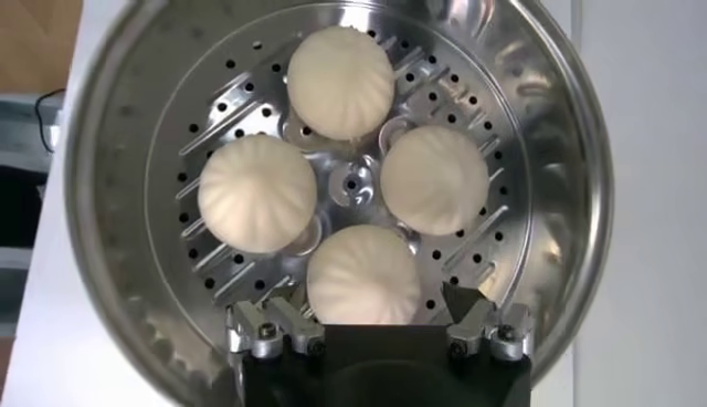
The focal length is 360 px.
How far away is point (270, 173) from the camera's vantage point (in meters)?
0.212

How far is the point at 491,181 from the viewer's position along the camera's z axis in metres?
0.278

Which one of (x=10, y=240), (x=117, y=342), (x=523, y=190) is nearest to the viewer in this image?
(x=117, y=342)

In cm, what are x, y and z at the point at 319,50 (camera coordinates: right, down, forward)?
(-2.5, -10.2, 23.8)

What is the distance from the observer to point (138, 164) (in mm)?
231

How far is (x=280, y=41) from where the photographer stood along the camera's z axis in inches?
10.77

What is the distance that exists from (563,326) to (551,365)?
22 millimetres

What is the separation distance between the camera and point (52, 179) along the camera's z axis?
37.8cm

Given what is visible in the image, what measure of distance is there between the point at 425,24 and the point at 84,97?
0.766ft

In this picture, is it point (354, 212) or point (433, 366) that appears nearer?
point (433, 366)

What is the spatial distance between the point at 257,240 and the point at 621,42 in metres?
0.526

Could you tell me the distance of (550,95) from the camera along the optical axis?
0.770ft

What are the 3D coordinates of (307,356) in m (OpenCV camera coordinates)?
(-0.019, 0.059, 0.140)

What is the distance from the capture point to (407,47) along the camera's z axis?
28.2cm

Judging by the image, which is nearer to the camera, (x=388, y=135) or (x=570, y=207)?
(x=570, y=207)

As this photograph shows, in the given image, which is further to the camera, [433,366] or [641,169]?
[641,169]

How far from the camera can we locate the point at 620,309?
42.6 centimetres

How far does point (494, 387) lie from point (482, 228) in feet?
0.534

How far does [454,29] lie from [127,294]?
27.7 cm

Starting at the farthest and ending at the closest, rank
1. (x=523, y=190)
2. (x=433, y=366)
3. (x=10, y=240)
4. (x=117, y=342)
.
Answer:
(x=10, y=240) > (x=523, y=190) > (x=117, y=342) > (x=433, y=366)

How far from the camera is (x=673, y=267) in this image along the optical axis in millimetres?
444

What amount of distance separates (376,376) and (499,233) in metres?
0.182

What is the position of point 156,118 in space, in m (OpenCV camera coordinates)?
(-0.136, -0.058, 0.243)
